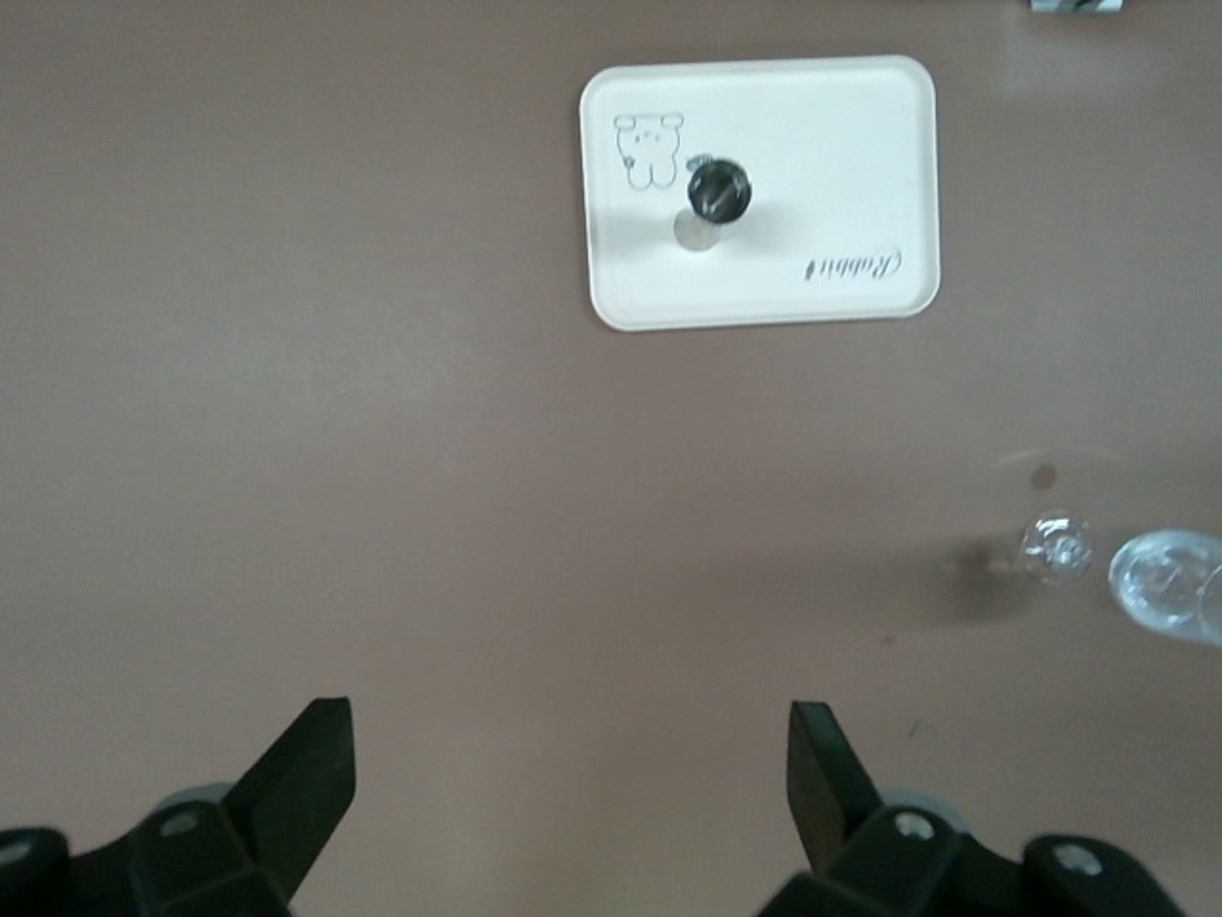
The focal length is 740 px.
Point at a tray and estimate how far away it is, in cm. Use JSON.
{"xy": [842, 136], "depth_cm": 64.2}
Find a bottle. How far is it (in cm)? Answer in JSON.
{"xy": [716, 186], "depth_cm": 52.8}
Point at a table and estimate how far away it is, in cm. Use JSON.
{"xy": [575, 746], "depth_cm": 68.0}
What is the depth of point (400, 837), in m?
0.680
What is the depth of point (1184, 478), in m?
0.684
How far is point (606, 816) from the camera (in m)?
0.686
